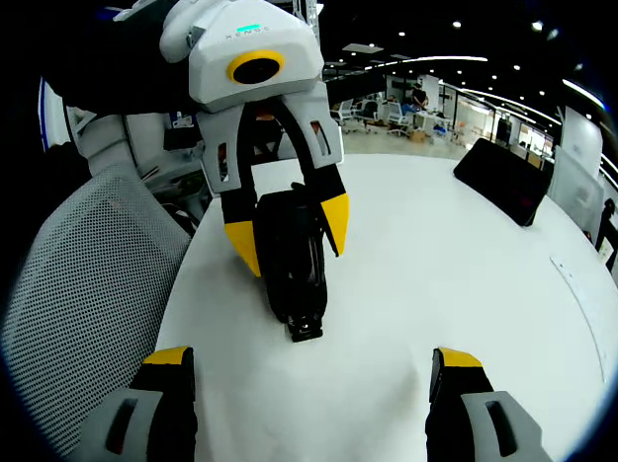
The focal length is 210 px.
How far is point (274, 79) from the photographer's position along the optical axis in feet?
0.31

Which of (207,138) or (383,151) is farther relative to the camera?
(383,151)

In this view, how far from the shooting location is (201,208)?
4.307ft

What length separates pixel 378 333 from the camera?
0.479ft

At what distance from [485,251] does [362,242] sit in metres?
0.18

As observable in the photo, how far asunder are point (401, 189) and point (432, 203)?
0.204 ft

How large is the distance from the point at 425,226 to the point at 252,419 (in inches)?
11.17

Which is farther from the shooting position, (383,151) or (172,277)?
(383,151)

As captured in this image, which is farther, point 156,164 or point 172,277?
point 156,164

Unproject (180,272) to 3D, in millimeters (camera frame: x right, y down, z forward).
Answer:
(-154, 47, 213)

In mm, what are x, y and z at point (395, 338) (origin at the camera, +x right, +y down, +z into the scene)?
(68, 84, 140)

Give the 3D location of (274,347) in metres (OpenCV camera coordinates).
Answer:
(-0.027, 0.090, 0.143)

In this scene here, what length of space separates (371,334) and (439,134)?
517.5 cm

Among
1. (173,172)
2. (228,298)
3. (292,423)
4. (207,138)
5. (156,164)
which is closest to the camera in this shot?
(292,423)

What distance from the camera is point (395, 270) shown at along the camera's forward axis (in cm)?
19.5

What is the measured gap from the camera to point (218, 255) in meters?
0.23

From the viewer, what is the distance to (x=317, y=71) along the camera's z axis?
3.89 inches

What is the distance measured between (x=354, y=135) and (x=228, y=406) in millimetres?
4250

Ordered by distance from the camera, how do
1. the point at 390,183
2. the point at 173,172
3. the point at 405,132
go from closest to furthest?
the point at 390,183
the point at 173,172
the point at 405,132

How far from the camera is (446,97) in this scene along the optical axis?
3.59m

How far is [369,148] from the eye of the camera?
304.9 centimetres

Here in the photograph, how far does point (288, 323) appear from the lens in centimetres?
14.8

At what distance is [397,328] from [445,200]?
263 mm
